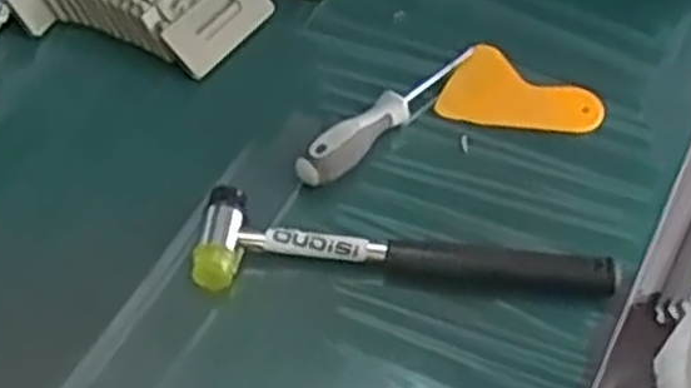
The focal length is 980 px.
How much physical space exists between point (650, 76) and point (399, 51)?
0.217 m

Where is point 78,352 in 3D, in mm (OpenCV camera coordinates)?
(-299, 177, 1093)

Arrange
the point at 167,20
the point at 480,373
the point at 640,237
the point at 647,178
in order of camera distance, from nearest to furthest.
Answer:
the point at 167,20, the point at 647,178, the point at 640,237, the point at 480,373

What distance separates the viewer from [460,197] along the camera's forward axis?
3.400 ft

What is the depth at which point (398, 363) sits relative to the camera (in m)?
1.239

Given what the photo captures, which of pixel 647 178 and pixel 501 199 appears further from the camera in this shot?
pixel 501 199

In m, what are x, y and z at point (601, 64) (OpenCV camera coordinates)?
(0.205, -0.104, 0.789)

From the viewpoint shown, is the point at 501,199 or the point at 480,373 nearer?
the point at 501,199

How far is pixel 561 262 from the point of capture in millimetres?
566

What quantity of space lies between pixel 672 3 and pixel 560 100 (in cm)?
15.4

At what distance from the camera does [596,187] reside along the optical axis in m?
0.941

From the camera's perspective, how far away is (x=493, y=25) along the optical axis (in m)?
0.815

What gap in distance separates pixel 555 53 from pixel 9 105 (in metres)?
0.437

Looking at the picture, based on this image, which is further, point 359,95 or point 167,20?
point 359,95

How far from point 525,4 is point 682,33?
0.399 ft

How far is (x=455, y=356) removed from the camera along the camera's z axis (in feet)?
3.916

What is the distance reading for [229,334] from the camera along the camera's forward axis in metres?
1.079

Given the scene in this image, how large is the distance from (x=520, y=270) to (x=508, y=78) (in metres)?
0.157

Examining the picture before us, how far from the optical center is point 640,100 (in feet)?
2.666

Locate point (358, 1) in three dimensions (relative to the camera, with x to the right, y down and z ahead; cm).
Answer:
(1.1, -16.7, 85.2)

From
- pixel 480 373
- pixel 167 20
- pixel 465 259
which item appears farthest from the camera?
pixel 480 373

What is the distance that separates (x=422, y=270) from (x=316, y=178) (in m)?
0.087

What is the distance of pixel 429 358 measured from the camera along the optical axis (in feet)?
3.964
